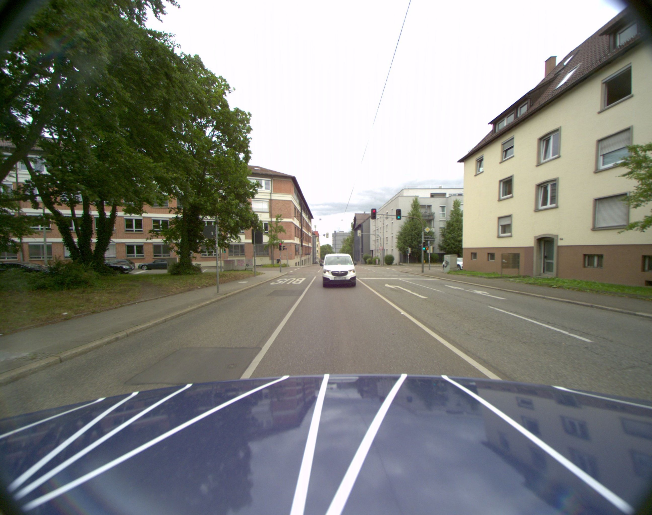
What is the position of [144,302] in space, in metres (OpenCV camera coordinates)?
(-6.74, 1.55, 8.42)

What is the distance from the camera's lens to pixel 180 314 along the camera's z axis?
22.5 feet

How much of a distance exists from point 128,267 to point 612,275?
35764mm

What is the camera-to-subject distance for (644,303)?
24.9 ft

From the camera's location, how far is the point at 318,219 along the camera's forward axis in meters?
32.6

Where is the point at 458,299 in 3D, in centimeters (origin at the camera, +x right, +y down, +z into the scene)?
(529, 161, 926)

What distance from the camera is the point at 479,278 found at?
15971 millimetres

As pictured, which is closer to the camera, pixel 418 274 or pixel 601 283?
pixel 601 283

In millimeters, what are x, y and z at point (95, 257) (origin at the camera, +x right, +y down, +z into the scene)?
(-14573, -163, 14379)

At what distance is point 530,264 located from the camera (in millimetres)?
15364

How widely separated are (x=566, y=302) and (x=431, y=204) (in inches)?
1538

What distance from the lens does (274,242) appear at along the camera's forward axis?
116 feet

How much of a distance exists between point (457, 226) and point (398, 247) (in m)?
10.0

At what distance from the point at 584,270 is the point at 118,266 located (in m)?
35.7

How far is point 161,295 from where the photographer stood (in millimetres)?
9373

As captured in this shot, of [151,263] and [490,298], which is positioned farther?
[151,263]

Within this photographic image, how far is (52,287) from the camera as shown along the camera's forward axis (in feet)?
26.9

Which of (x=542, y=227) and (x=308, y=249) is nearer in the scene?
(x=542, y=227)

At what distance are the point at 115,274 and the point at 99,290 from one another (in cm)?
773

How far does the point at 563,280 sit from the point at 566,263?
0.99m

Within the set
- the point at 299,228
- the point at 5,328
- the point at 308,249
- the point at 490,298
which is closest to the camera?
the point at 5,328

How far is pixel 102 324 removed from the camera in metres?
5.76

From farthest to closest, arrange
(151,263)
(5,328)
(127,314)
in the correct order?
(151,263)
(127,314)
(5,328)
